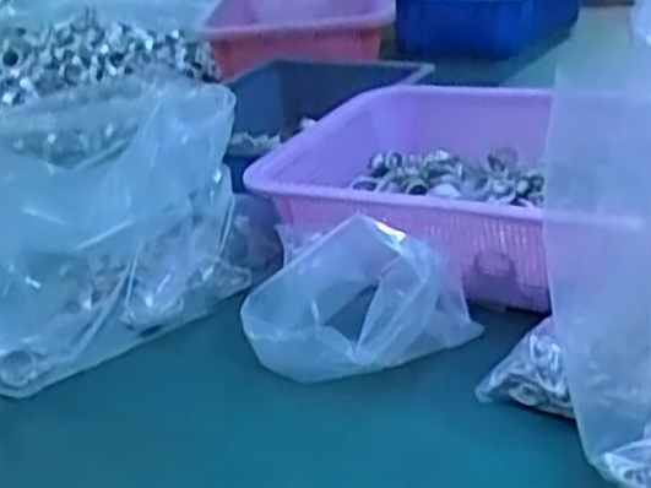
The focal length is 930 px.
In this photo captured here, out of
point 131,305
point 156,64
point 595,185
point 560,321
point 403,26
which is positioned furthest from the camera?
point 403,26

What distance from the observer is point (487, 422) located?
0.48m

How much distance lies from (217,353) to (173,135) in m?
0.15

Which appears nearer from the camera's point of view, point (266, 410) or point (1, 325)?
point (266, 410)

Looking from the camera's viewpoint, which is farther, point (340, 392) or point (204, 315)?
point (204, 315)

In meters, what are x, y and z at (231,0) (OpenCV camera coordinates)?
(-0.129, -0.334, 1.268)

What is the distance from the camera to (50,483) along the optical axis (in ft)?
1.55

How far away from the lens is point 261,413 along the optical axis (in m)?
0.50

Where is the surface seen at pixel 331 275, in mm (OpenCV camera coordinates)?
(4, 19, 571)

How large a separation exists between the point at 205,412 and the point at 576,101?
0.36 m

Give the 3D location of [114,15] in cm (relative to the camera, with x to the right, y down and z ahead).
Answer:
(-28.7, -31.1, 125.8)

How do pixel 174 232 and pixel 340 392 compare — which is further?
pixel 174 232

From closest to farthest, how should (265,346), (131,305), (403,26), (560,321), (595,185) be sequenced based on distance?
(560,321) < (265,346) < (131,305) < (595,185) < (403,26)

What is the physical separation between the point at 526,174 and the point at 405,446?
26.3 centimetres

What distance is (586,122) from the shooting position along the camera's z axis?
2.342 feet

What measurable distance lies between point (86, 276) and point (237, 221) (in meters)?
0.11

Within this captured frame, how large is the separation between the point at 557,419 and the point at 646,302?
0.07m

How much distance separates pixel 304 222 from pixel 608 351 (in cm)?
21.5

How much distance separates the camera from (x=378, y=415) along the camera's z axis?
494mm

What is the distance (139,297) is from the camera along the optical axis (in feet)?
1.96

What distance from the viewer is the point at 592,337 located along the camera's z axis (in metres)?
0.46

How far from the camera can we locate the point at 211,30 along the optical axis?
1.07 meters

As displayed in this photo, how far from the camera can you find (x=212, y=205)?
0.65 m
